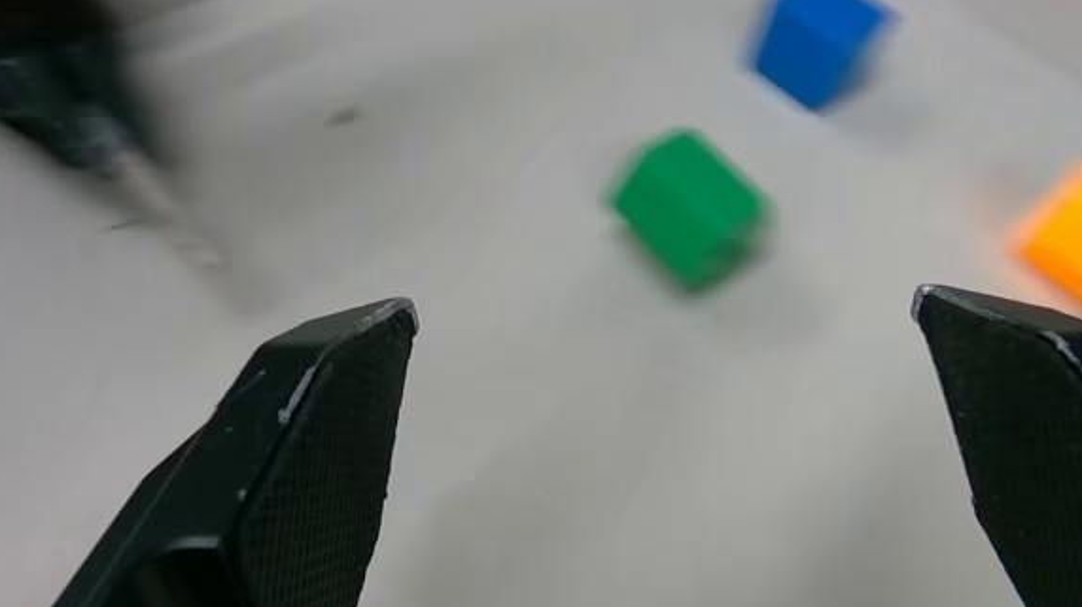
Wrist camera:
Q1. Is the green block at column 691, row 207 more than 70 mm in width?
A1. no

Q2. Distance of the green block at column 691, row 207 from the lens, in millimetres?
A2. 178 mm

